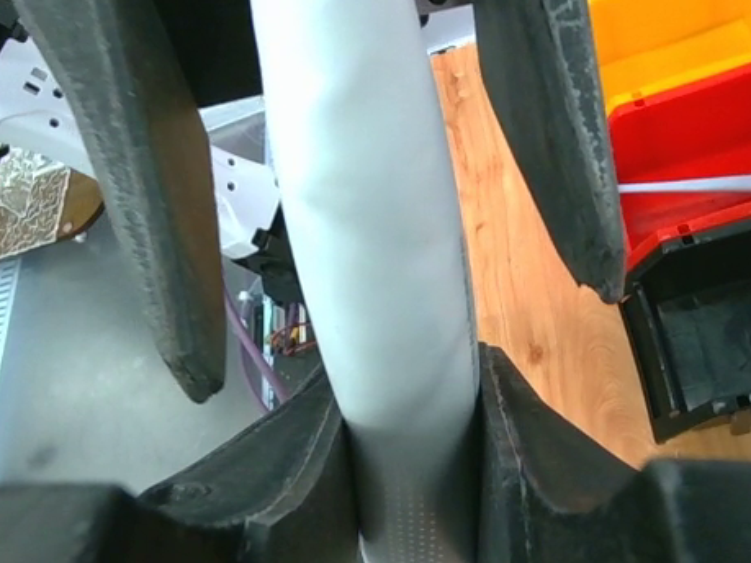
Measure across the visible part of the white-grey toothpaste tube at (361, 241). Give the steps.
True span: about 2.2 cm
Opposite edges: (294, 256), (460, 221)
Apparent span = sqrt((460 - 294)^2 + (256 - 221)^2) = 170 px
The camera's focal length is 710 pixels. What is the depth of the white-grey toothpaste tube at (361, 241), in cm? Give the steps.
Distance = focal length * true span / apparent span = 710 * 2.2 / 170 = 9.2 cm
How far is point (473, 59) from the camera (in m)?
0.71
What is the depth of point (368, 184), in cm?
8.5
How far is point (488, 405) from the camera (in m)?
0.10
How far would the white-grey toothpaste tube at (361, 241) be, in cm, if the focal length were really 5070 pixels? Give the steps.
Distance = focal length * true span / apparent span = 5070 * 2.2 / 170 = 65.6 cm
